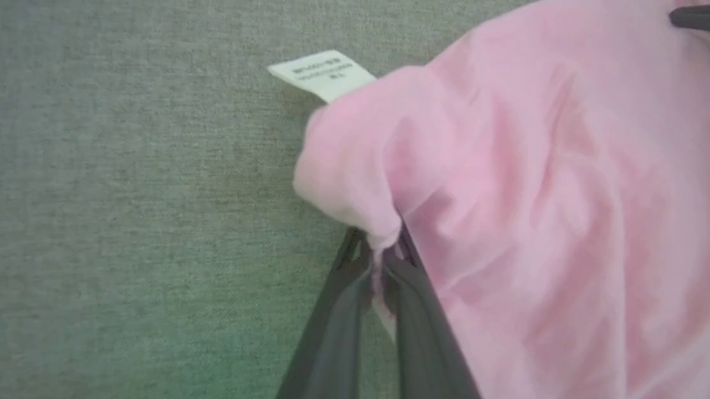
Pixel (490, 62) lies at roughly 12.4 cm from the camera.
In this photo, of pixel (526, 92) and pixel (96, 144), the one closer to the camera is pixel (96, 144).
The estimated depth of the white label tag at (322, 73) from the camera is 11.1 cm.
